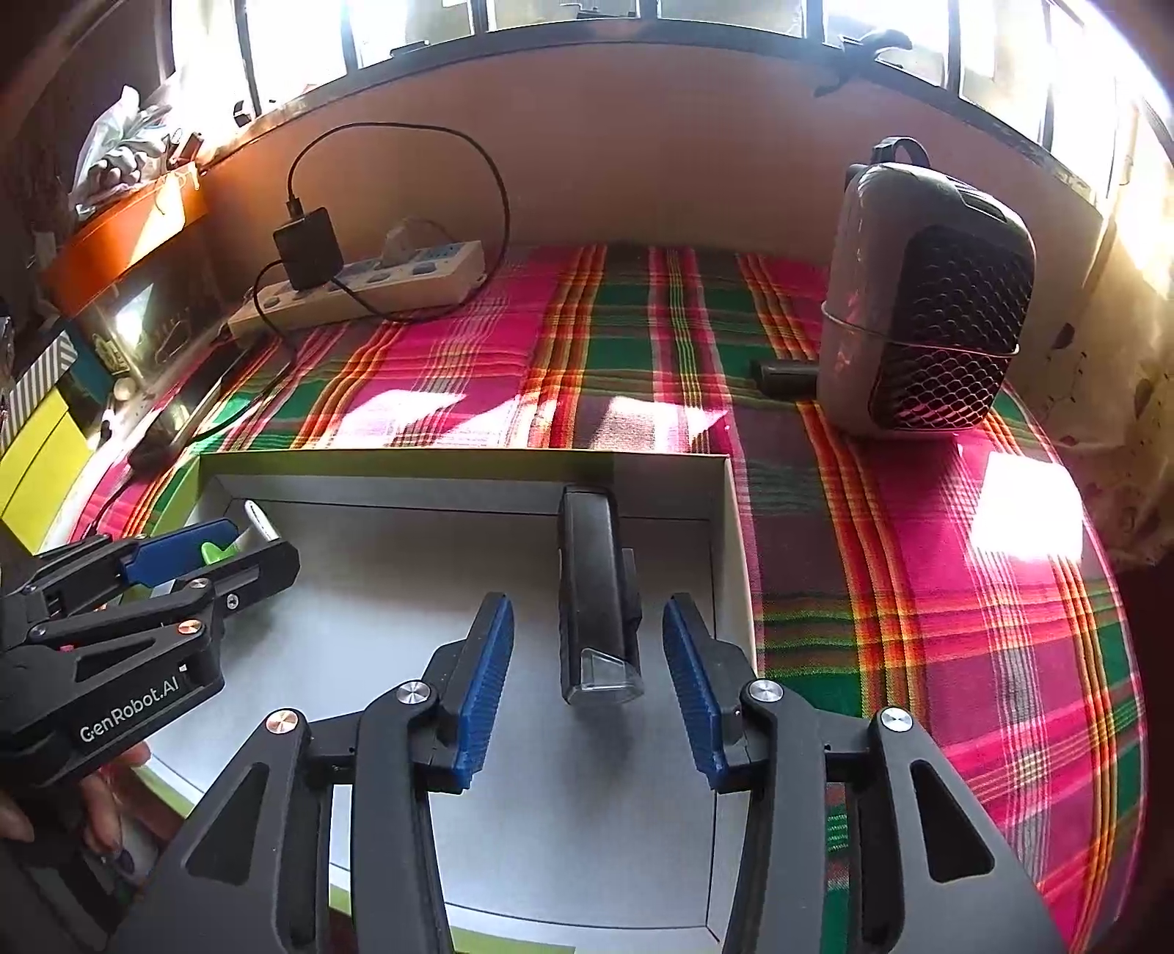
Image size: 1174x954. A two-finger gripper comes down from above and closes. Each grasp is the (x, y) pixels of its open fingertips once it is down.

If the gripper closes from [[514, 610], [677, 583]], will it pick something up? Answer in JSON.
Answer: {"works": true}

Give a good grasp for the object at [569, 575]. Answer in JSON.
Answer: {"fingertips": [[528, 612], [671, 603]]}

